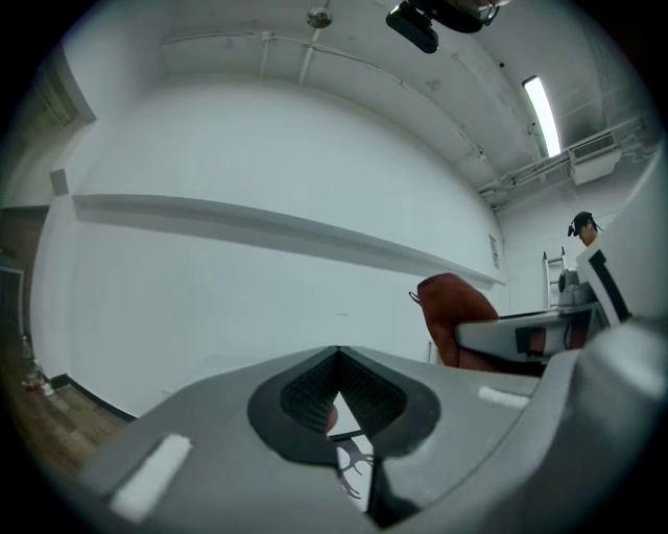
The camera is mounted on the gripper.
**Question:** Say how much deeper point (394,323) sits than point (213,214). Report lengths in centimetres.
**Answer:** 33.4

**Question:** At what distance from the camera does the point seen at (453,305) appear, in centimetres?
**Answer:** 14.1

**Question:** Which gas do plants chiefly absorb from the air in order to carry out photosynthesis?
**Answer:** Plants chiefly absorb carbon dioxide from the air for photosynthesis.

**Question:** Distance, point (394,323) to the point seen at (453,305), in centimetres?
**Answer:** 101.2

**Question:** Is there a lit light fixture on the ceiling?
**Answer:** Yes, a long, bright light is lit on the ceiling.

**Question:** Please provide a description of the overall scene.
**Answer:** This is a wide-angle view of an indoor room with large white walls and a pale ceiling carrying exposed pipes. Grey gripper parts with dark jaws fill the foreground, and a reddish-brown object appears beside another grey device on the right. A person wearing dark headgear is partly visible in the background near a ladder.

**Question:** Let me know the depth of point (292,334). Report lengths in centimetres.
**Answer:** 78.8

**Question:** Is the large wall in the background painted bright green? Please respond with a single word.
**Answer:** No

